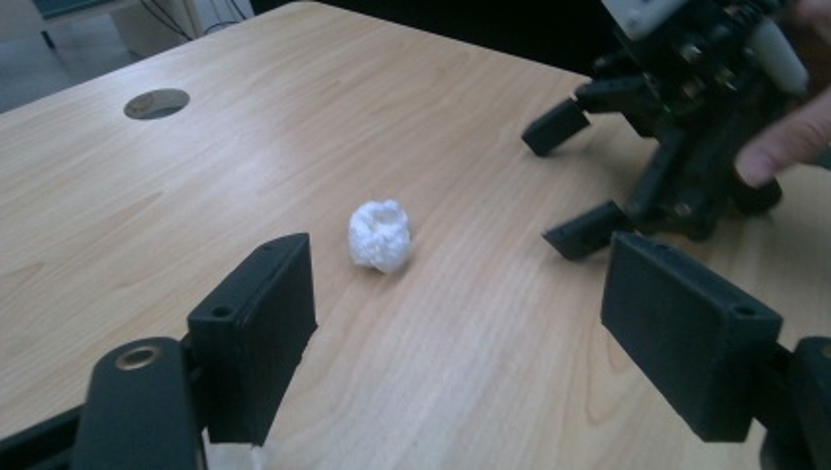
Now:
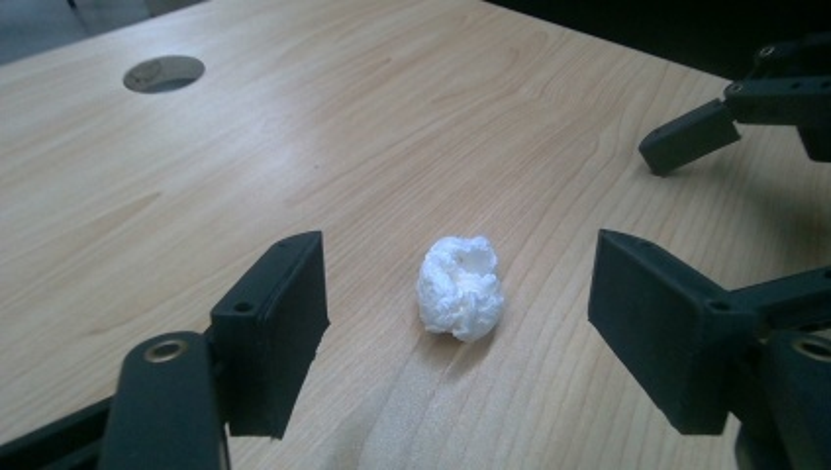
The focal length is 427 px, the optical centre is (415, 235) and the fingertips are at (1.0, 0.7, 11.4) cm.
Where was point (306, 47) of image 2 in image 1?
[272, 76]
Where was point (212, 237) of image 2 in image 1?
[203, 219]
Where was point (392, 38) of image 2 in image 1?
[343, 64]
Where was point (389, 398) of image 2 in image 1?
[330, 313]
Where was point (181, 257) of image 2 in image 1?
[181, 234]
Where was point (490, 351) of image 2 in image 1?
[404, 279]
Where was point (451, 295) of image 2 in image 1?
[368, 237]
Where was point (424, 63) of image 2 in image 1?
[367, 83]
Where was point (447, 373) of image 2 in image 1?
[373, 293]
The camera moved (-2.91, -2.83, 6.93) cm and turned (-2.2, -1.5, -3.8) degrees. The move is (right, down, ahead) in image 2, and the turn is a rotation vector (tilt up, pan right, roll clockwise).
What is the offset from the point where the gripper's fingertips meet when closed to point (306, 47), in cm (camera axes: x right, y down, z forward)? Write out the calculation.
In image 1: (272, 76)
Lens distortion: small, but the parallax is too slight for a reliable depth
Depth ≈ 30.6 cm
Right of the camera = (x − centre x) × depth / focal length = (306 − 415) × 30.6 / 427 = -7.8 cm
Down from the camera = (y − centre y) × depth / focal length = (47 − 235) × 30.6 / 427 = -13.5 cm
Offset = (right, down, depth) − fingertips = (-7.8, -13.5, 30.6) − (1.0, 0.7, 11.4) = (-8.8, -14.2, 19.2) cm
Between the fingers? no
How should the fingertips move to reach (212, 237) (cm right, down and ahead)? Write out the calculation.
In image 1: (203, 219)
Lens distortion: small
With the camera's turn undone = (203, 219) rotated by (2.2, 1.5, 3.8) degrees = (218, 189)
Parallax in y = 189 − 237 = -48 px
Pixels from centre = 189 − 235 = -46 px
Depth = (focal length × move down − pixels from centre × move ahead) / parallax = (427 × (-2.83) − (-46) × 6.93) / (-48) = (-1208.41 − (-318.78)) / (-48) = -889.63 / (-48) = 18.5 cm
Right of the camera = (x − centre x) × depth / focal length = (212 − 415) × 18.5 / 427 = -8.8 cm
Down from the camera = (y − centre y) × depth / focal length = (237 − 235) × 18.5 / 427 = 0.1 cm
Offset = (right, down, depth) − fingertips = (-8.8, 0.1, 18.5) − (1.0, 0.7, 11.4) = (-9.8, -0.6, 7.1) cm
Between the fingers? no
